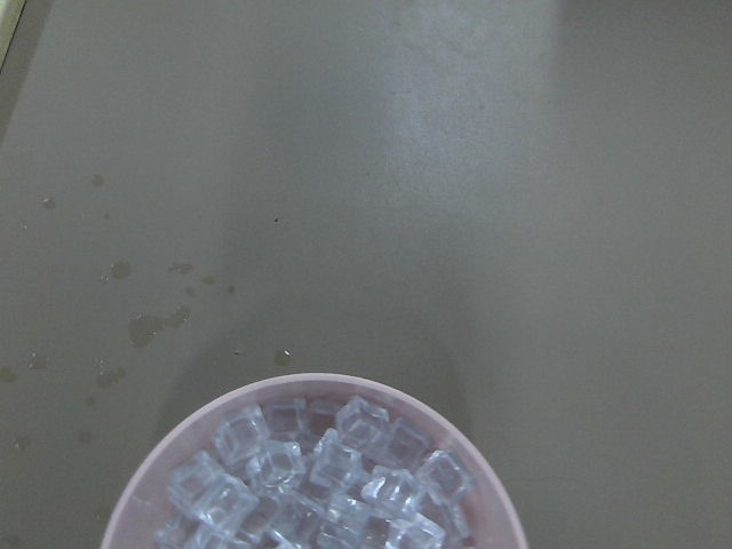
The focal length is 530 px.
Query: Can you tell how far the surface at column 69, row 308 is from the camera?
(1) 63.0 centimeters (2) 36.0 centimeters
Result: 2
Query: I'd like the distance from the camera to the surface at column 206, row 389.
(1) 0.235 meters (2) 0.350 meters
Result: 2
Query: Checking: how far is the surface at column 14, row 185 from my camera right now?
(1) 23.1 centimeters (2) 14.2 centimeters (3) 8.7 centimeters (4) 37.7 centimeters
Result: 4
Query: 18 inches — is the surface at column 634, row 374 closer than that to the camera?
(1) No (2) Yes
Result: 2
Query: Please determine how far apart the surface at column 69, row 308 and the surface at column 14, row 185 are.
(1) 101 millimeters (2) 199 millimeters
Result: 1
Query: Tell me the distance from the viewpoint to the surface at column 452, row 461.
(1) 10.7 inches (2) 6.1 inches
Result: 1
